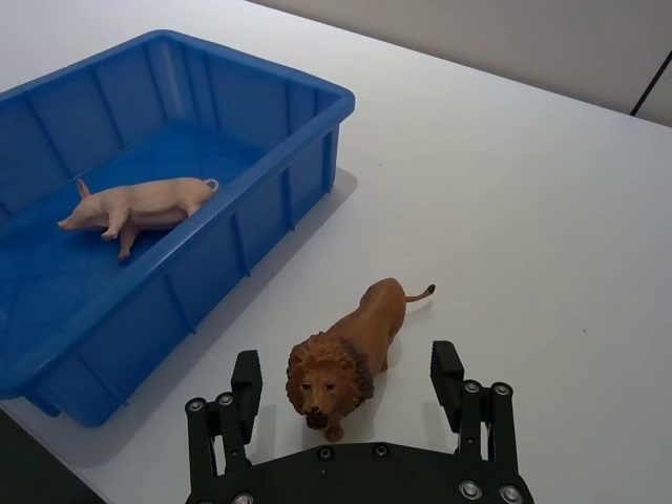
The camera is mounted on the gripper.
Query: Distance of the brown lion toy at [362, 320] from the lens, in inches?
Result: 7.0 in.
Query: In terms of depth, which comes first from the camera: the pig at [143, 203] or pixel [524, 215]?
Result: The pig at [143, 203].
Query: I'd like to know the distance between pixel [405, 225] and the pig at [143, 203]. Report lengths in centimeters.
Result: 17.2 cm.
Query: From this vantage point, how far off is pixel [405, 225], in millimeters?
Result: 290 mm.
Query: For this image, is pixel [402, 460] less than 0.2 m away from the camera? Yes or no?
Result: Yes.
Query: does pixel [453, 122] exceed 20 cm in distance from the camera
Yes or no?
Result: Yes.
